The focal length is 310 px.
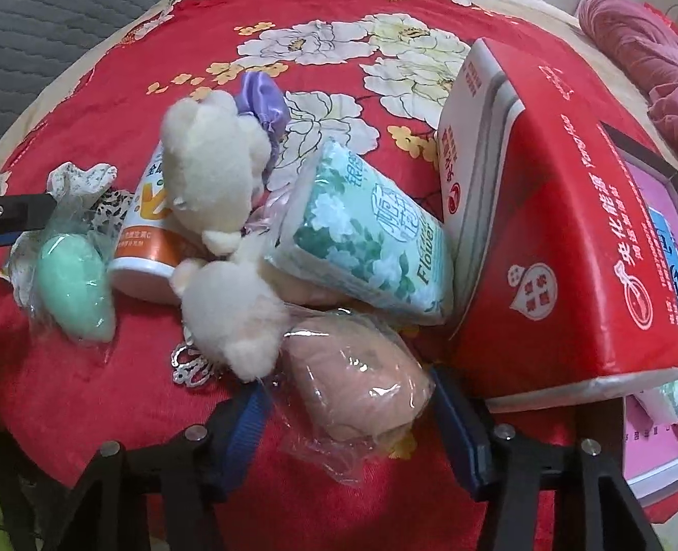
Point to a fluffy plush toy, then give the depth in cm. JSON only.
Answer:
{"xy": [223, 239], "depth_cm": 11.7}

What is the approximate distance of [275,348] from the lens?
0.101m

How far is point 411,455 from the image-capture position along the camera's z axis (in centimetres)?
10.7

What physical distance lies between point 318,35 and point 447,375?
381 millimetres

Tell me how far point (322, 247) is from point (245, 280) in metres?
0.033

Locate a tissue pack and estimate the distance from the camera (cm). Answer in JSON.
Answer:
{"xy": [370, 244], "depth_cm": 10.5}

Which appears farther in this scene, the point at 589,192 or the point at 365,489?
the point at 365,489

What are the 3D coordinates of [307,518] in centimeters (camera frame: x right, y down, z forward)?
(-1.4, 9.5, 9.5)

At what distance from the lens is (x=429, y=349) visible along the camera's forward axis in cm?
13.4

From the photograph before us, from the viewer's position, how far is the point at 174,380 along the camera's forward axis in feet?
0.350

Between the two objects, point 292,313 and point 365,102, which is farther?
point 365,102

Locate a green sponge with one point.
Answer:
[75, 285]

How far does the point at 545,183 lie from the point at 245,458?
12.6cm

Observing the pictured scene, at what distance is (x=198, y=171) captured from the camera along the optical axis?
0.098m

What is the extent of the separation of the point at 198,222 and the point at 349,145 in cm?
11.6

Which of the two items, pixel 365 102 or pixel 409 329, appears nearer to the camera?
pixel 409 329

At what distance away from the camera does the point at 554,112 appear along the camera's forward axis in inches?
3.63

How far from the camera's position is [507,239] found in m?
0.094

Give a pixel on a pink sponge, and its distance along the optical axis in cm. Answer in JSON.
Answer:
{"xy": [360, 381], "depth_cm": 9.6}

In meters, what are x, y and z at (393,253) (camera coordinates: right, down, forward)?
(0.020, -0.008, 0.110)

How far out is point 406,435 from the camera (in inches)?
4.42

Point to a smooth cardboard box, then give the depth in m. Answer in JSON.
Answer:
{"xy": [558, 219], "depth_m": 0.073}
